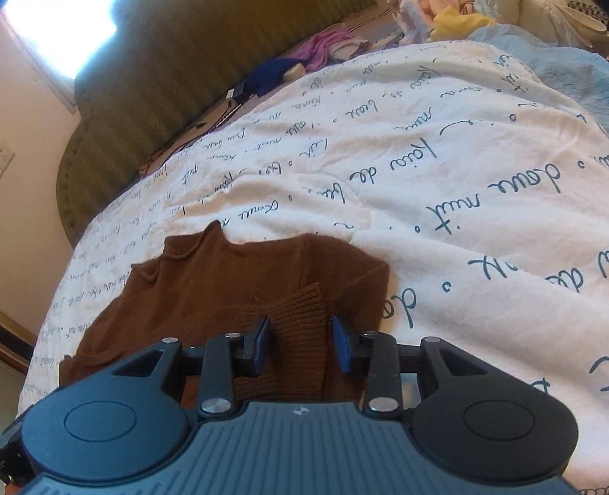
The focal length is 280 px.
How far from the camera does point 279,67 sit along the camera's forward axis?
71.1cm

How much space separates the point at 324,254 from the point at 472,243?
90 millimetres

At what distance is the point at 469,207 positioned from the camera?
5.51 inches

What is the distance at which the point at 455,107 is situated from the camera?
0.184m

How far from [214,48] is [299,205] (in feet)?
3.669

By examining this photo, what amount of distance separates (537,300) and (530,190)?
69mm

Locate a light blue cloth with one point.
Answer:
(552, 61)

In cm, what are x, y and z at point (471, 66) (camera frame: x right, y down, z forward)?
(16.2, -18.1, 19.0)

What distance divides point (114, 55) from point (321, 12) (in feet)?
3.495

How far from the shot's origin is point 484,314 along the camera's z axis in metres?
0.105

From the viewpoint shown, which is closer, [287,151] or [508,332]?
[508,332]

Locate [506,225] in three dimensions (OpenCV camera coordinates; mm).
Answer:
(106, -16, 119)

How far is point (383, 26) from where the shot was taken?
0.757m

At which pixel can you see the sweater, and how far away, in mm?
(228, 281), 227 mm

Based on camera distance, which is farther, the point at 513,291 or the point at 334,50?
the point at 334,50

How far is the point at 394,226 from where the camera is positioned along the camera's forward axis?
0.168 meters

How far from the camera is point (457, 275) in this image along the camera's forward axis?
12.1 cm

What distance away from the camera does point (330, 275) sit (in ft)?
0.551
